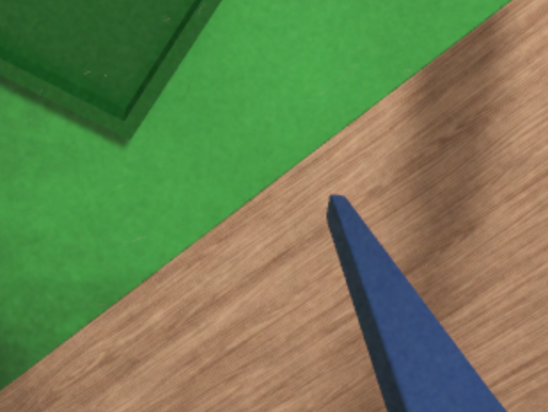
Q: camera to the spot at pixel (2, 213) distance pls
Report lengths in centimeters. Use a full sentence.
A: The z-distance from the camera to the spot at pixel (2, 213) is 38.8 centimeters.
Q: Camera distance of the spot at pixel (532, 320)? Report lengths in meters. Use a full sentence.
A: Measured from the camera, the spot at pixel (532, 320) is 1.414 meters away.
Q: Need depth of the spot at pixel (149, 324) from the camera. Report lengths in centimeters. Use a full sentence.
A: The distance between the lens and the spot at pixel (149, 324) is 132.4 centimeters.
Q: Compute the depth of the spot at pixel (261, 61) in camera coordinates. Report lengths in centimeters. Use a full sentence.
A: Seen from the camera, the spot at pixel (261, 61) lies at a depth of 36.0 centimeters.
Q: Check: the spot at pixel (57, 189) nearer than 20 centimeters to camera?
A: No.
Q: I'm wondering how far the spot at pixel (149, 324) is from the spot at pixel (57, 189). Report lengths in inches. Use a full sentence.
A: Measured in 3D, the distance from the spot at pixel (57, 189) to the spot at pixel (149, 324) is 38.1 inches.
